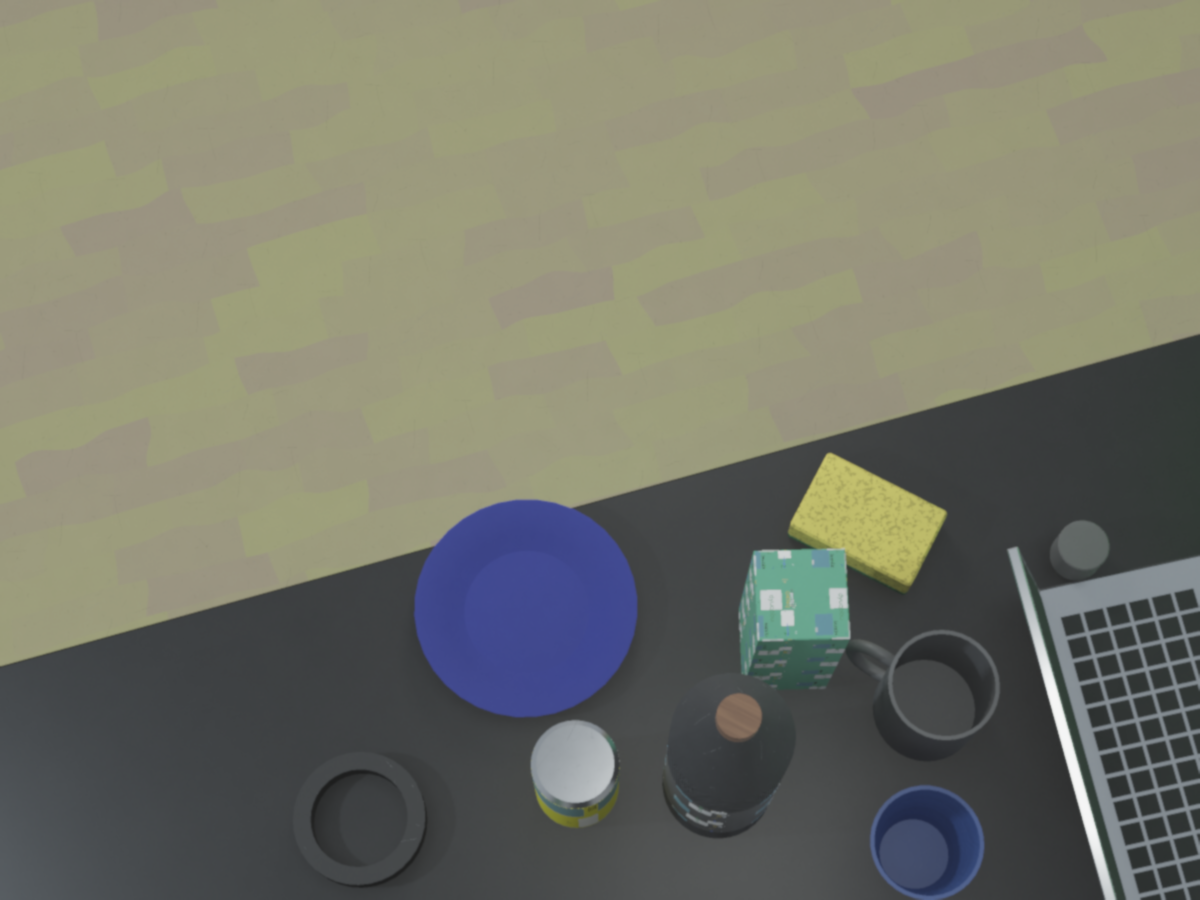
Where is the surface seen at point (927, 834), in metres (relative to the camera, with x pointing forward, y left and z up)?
(1.795, -0.258, -0.303)

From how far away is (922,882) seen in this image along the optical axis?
1.785 metres

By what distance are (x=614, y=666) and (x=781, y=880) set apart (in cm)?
21.3

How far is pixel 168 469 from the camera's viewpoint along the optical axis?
2.837m

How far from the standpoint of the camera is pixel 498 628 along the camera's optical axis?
1.843 m

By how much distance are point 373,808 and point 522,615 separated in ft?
0.638

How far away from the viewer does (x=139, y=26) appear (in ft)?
9.873

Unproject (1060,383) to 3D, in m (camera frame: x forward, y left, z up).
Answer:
(1.905, -0.385, 0.056)

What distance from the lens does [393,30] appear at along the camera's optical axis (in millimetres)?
3006

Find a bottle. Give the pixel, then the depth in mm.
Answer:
(726, 754), 1542 mm

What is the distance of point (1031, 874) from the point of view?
1790mm

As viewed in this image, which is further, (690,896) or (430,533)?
(430,533)

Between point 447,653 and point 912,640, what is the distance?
0.372 m

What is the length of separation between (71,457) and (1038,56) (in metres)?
1.351

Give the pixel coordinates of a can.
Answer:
(576, 773)

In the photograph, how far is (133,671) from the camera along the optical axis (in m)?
1.838

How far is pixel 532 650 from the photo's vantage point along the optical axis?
6.030 feet

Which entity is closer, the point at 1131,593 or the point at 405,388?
the point at 1131,593

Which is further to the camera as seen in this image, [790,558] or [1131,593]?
[1131,593]
